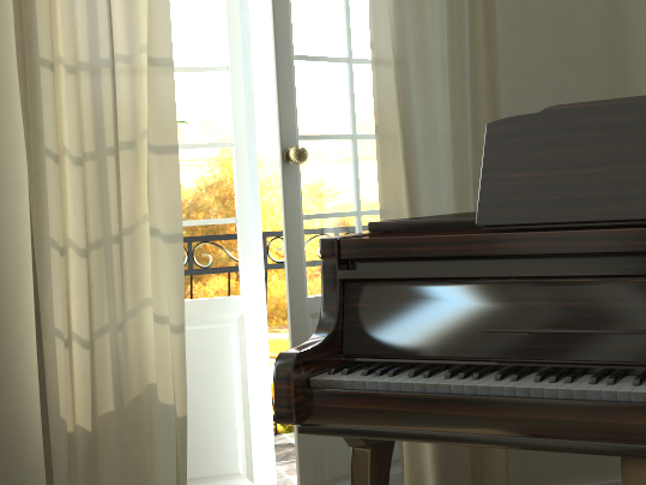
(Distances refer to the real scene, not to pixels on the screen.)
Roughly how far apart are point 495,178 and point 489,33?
141cm

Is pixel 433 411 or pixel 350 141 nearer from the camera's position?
pixel 433 411

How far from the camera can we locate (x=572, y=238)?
2.30 m

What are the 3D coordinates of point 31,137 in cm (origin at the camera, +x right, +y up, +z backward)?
(-94, 34, -339)

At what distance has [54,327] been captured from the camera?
3.41 metres

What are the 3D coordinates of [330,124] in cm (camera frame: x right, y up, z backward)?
(3, 44, -396)

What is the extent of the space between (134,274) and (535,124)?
5.20ft

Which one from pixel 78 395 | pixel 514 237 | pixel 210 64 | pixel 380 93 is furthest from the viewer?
pixel 210 64

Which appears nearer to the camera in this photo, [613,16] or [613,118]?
[613,118]

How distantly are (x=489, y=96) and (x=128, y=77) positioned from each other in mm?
1262

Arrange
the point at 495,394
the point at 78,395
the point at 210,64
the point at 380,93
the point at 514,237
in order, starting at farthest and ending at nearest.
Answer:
the point at 210,64 > the point at 380,93 > the point at 78,395 > the point at 514,237 > the point at 495,394

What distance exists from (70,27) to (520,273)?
5.80 ft

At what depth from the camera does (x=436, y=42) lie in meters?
3.77

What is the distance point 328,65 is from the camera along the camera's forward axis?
3953mm

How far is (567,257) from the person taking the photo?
92.7 inches

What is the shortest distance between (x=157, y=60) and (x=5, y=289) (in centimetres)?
92

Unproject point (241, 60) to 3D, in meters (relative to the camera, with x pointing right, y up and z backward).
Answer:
(-0.31, 0.69, -4.03)

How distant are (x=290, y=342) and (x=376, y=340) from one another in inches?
50.8

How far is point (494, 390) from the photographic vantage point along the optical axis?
221cm

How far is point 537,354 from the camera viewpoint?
7.67 ft

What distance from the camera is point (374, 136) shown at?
410 cm

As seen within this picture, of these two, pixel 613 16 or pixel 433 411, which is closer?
pixel 433 411

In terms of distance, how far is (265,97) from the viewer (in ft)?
36.8
